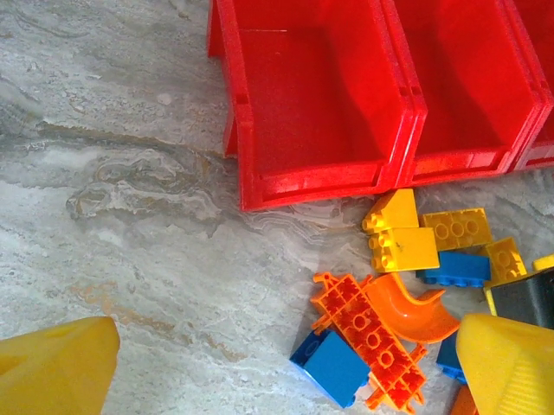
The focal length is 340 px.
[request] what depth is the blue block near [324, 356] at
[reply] 22.1 centimeters
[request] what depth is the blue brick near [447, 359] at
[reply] 26.5 centimeters
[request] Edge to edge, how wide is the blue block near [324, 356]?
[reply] 3.2 centimeters
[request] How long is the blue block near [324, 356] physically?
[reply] 4.7 centimeters
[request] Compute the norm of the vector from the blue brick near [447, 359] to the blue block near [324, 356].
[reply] 11.4 centimeters
